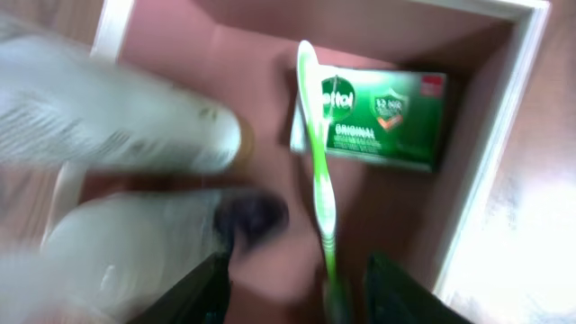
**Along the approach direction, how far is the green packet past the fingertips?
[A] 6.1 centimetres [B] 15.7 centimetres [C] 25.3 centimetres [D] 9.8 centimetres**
D

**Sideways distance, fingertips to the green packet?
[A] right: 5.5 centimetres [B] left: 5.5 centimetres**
A

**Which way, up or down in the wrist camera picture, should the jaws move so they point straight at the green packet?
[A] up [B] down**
A

